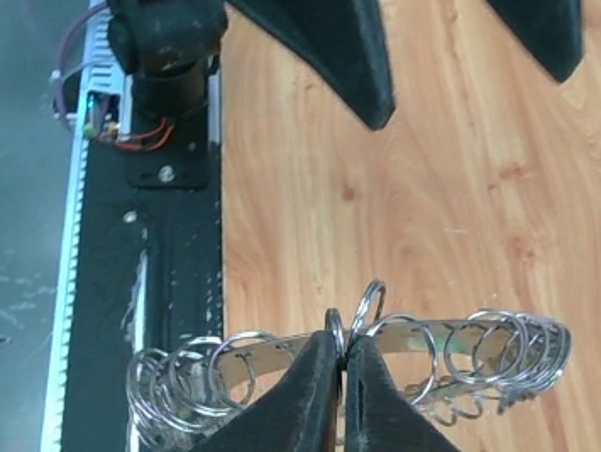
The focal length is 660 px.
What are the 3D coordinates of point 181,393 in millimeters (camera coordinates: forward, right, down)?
(173, -30, 44)

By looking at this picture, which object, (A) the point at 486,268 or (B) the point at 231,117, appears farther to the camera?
(B) the point at 231,117

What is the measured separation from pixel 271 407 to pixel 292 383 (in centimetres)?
1.2

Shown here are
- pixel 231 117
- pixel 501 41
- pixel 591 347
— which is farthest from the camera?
pixel 501 41

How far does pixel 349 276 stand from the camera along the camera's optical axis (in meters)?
0.573

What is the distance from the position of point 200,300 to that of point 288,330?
77 millimetres

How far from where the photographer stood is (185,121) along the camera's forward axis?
635 millimetres

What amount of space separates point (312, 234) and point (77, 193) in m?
0.207

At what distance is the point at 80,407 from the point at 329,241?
24.2 cm

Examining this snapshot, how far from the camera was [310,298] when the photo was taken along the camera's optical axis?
1.841ft

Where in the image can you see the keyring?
[496, 352]

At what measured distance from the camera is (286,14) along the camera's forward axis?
0.626 ft

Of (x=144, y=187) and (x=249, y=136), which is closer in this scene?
(x=144, y=187)

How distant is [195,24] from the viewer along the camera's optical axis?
531 mm

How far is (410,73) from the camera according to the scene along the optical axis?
27.41 inches

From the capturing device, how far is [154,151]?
0.618 metres

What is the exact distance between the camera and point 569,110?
68.7 cm

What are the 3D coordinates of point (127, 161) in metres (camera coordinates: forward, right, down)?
(0.613, -0.152, -0.057)
